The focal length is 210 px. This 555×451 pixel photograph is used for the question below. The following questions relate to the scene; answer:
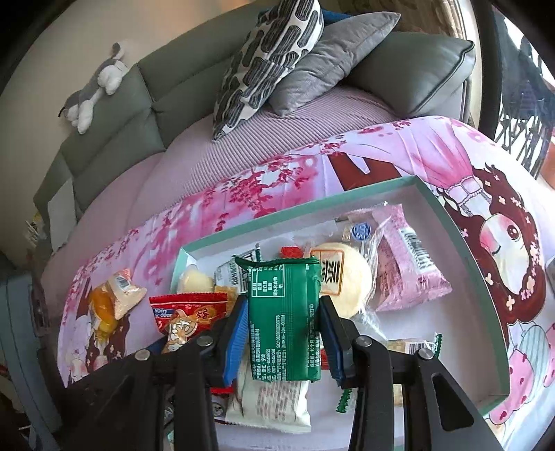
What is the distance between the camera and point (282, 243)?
0.747ft

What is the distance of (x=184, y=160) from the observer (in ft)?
1.508

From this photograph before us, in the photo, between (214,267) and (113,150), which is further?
(113,150)

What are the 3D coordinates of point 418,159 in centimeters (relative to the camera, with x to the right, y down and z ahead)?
(18.6, -11.6, 22.8)

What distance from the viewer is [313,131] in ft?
1.132

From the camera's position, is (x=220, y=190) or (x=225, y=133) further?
(x=225, y=133)

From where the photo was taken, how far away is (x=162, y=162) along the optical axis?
1.857 feet

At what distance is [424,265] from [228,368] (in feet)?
0.455

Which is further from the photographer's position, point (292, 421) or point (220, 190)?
point (220, 190)

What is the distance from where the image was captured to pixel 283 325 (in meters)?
0.107

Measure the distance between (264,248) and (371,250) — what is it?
127 mm

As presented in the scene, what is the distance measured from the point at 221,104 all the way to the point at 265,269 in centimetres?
45.6

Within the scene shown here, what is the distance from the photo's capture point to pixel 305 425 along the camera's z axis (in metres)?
0.100

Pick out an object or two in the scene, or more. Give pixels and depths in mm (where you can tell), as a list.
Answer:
- white packet [271,406]: 109 mm
- black-and-white patterned cushion [271,62]: 300 mm
- grey-and-white plush toy [94,87]
- green packet [284,312]: 109 mm
- barcode [419,249]: 134 mm
- grey cushion [330,59]

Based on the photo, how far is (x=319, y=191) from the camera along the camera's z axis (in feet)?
0.821

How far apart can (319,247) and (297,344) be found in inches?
2.62

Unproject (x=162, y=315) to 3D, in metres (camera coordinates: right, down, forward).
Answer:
(-0.099, 0.059, 0.151)

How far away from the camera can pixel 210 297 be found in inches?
6.23
